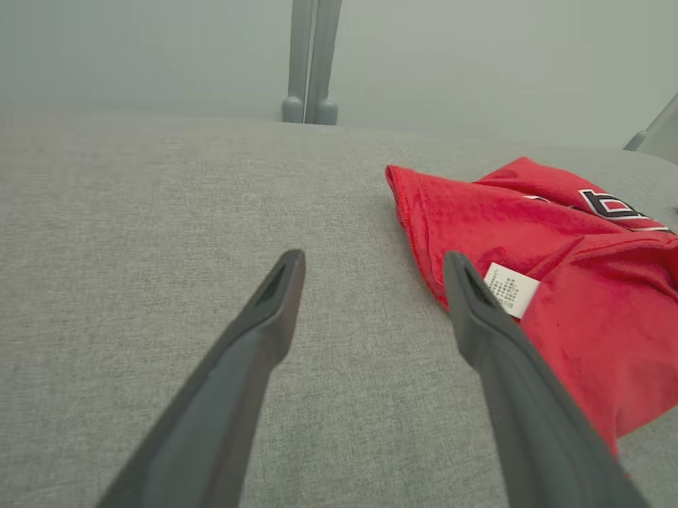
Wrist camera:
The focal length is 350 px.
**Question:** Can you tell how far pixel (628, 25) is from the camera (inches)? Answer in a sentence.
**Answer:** Looking through the camera, pixel (628, 25) is about 25.8 inches away.

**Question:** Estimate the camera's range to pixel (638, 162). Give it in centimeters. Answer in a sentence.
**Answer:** The depth of pixel (638, 162) is 46.9 centimeters.

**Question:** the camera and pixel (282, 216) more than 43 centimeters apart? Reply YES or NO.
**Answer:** NO

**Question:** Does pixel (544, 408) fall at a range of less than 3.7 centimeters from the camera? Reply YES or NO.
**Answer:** NO

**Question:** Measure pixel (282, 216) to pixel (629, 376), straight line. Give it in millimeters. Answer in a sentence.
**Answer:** The distance of pixel (282, 216) from pixel (629, 376) is about 244 millimeters.

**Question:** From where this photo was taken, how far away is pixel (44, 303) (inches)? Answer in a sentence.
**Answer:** The camera is separated from pixel (44, 303) by 7.6 inches.

